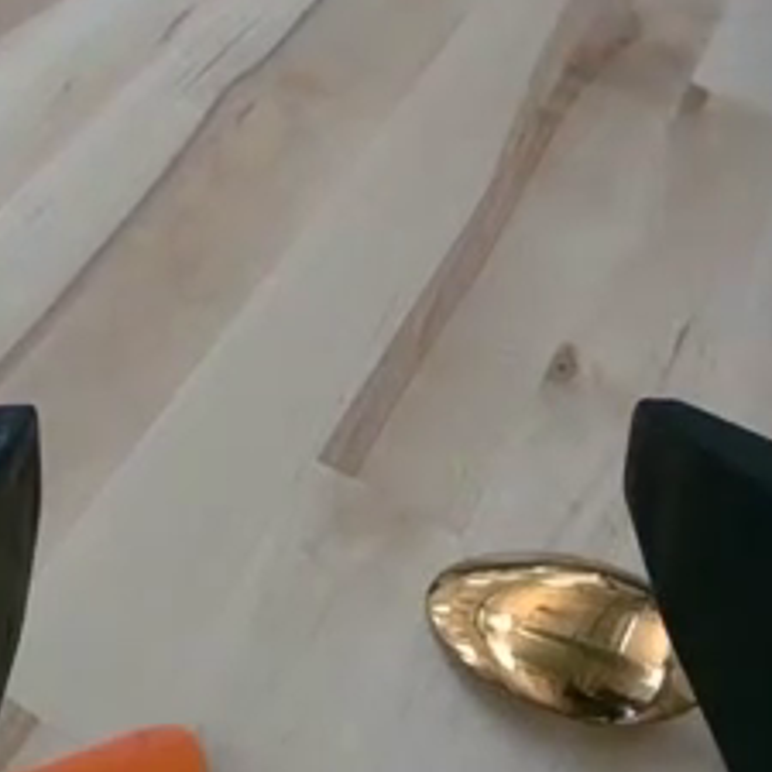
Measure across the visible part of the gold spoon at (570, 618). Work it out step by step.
Real size: about 3.8 cm
Endpoints: (542, 704), (589, 564)
Size in the image = sqrt((589 - 542)^2 + (704 - 564)^2) = 148 px
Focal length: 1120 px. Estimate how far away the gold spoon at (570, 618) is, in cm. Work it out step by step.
Distance from the camera = focal length * real size / size in the image = 1120 * 3.8 / 148 = 28.8 cm
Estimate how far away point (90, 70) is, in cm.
41.6
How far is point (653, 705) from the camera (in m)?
0.259
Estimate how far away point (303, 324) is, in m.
0.340
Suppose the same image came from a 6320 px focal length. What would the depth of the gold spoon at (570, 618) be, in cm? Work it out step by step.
Distance from the camera = focal length * real size / size in the image = 6320 * 3.8 / 148 = 162.3 cm
